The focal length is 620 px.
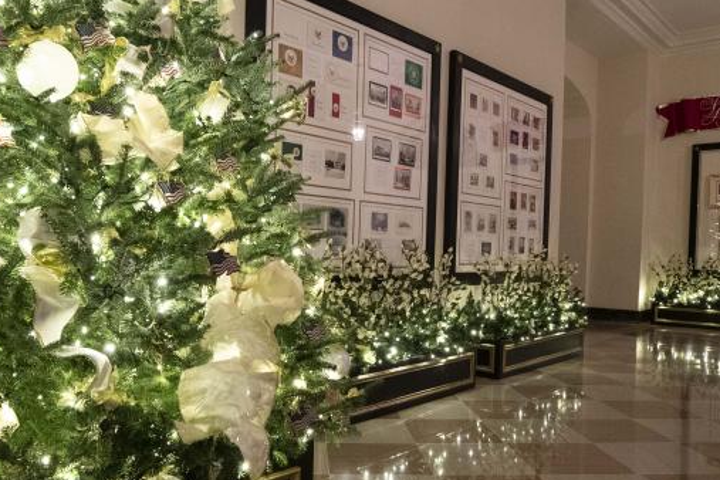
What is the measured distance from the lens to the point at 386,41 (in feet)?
14.2

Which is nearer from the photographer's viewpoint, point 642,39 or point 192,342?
point 192,342

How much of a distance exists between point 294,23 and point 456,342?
227cm

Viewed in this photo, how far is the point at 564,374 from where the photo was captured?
486 centimetres

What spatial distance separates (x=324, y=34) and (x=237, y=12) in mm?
672

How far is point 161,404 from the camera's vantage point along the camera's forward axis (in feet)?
4.24

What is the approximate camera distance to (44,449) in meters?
1.15

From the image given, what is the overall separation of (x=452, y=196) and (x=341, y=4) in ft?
5.56

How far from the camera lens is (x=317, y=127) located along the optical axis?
3.85 meters

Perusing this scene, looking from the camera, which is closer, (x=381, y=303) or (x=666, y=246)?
(x=381, y=303)

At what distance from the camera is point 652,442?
10.3ft

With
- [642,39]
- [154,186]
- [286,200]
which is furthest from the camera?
[642,39]

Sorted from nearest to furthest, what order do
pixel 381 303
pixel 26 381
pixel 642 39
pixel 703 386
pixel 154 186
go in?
pixel 26 381 → pixel 154 186 → pixel 381 303 → pixel 703 386 → pixel 642 39

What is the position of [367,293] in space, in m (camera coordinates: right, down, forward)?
(0.03, 0.32, 3.61)

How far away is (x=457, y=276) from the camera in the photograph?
5.05m

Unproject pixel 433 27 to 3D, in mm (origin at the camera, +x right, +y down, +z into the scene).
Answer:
(538, -1582, 4825)

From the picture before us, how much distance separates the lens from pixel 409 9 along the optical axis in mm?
4580

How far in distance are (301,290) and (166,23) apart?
2.19ft

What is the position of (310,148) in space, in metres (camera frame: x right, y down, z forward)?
(-0.32, -0.55, 3.80)

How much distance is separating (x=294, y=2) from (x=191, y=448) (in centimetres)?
297

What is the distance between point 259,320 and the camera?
50.9 inches

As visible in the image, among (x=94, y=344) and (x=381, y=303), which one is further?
(x=381, y=303)

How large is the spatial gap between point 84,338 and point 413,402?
272 centimetres
